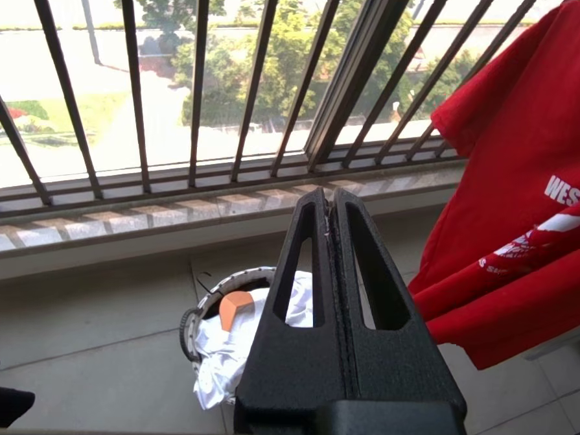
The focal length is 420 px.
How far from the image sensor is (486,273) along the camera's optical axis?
2.100ft

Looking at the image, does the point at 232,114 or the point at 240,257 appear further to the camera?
the point at 240,257

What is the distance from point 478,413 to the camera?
1.48 m

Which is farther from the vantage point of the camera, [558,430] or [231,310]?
[558,430]

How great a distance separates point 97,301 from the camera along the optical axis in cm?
129.2

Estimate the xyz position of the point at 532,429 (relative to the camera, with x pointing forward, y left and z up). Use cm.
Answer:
(148.4, -86.6, -75.8)

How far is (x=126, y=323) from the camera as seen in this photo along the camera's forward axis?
4.221 ft

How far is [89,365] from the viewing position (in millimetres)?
1211

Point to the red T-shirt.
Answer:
(556, 176)

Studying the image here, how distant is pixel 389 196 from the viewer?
147.1cm

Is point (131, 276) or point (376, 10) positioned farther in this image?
point (131, 276)

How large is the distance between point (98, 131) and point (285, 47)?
465 millimetres

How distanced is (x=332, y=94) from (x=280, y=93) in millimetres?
191

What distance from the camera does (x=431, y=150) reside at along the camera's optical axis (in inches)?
59.72

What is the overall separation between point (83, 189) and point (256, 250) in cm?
60.2

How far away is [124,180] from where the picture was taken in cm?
113.3

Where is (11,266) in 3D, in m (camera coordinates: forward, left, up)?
(1.101, 0.735, -0.130)

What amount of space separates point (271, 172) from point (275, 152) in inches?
2.57
